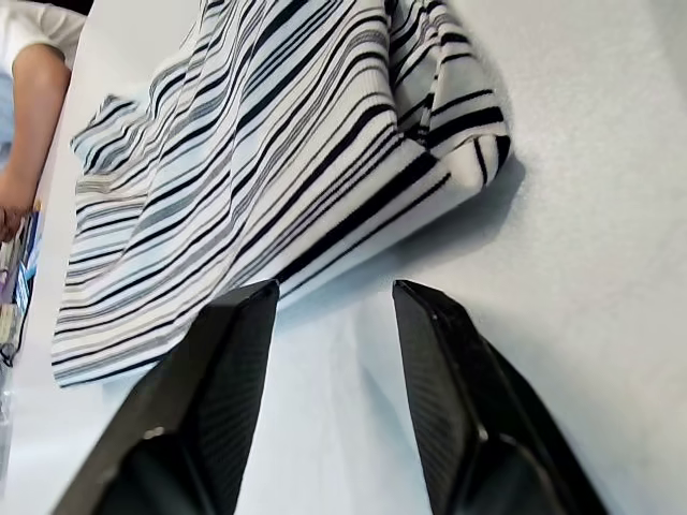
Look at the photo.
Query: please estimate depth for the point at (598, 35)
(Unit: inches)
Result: 3.4 inches
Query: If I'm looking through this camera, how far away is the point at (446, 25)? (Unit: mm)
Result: 107 millimetres
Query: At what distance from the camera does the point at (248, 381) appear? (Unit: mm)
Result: 76 millimetres
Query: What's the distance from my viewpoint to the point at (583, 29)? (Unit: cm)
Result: 8.9 centimetres
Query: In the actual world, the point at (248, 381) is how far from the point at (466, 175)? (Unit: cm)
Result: 7.8 centimetres
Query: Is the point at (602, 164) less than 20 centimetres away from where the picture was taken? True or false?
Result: true
